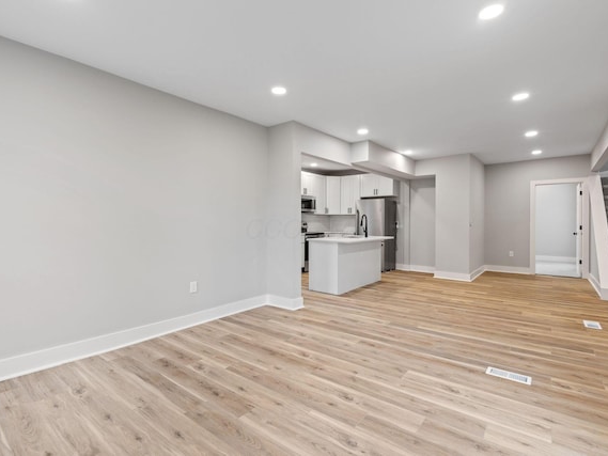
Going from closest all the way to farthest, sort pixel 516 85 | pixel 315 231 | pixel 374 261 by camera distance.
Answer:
pixel 516 85 → pixel 374 261 → pixel 315 231

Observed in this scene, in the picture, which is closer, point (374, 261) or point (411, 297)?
point (411, 297)

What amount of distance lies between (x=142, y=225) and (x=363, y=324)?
104 inches

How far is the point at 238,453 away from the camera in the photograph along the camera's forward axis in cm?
163

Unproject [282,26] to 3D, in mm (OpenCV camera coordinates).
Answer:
(-153, -1469, 2297)

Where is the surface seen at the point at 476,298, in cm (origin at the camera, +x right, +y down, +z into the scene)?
(270, 111, 486)

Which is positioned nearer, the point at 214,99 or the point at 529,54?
the point at 529,54

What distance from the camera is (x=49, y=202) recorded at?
2.68 m

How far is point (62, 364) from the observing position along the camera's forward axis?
2.70 m

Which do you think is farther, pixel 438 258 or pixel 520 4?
pixel 438 258

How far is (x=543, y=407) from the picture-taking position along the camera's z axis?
1969mm

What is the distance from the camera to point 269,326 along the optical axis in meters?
3.65

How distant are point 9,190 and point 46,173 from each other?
277 millimetres

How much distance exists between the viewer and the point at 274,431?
1.79 metres

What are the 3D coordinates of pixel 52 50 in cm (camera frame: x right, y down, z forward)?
(-207, -147, 267)

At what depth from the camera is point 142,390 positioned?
2.27m

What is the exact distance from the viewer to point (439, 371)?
2488 millimetres

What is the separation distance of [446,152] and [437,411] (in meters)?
5.48

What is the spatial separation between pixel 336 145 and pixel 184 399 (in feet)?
13.7

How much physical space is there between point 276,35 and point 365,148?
10.7 ft

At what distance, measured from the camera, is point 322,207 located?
8.08 meters

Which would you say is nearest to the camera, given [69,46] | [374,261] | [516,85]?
[69,46]

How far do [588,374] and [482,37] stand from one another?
2741mm
